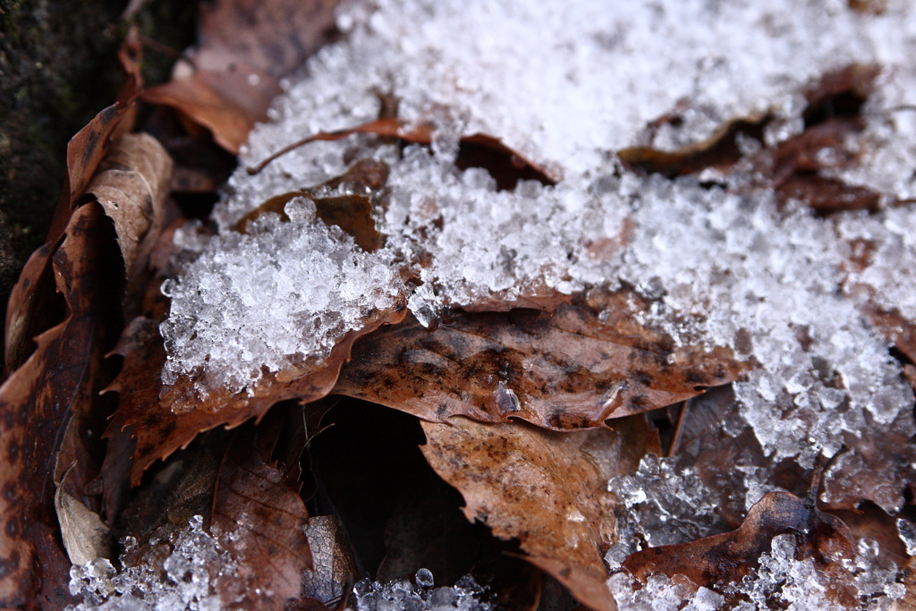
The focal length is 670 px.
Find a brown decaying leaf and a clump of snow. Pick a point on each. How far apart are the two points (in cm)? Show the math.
Brown decaying leaf: at (532, 368), depth ≈ 13.3 cm
Clump of snow: at (271, 298), depth ≈ 13.0 cm
Gap in the image plane ≈ 5.3 cm
Depth gap = 13.3 - 13.0 = 0.3 cm
Straight-line distance = √(gap in the image plane² + depth gap²) = √(5.3² + 0.3²) = 5.3 cm
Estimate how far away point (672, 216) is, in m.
0.167
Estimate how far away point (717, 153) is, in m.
0.181
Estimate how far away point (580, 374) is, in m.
0.135
